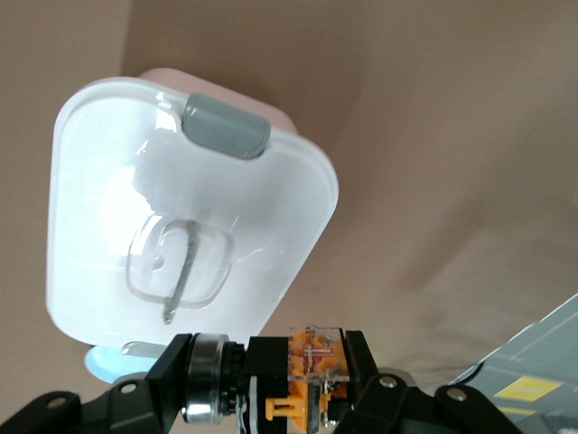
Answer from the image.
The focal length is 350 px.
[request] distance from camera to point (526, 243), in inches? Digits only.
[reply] 23.8
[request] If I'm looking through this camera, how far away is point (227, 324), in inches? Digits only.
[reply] 16.2
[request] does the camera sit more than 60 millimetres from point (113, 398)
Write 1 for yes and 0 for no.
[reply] 1
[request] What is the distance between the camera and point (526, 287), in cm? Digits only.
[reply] 68.1
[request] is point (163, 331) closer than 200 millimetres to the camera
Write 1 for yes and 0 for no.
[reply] 0
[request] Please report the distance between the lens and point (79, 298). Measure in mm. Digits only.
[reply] 360
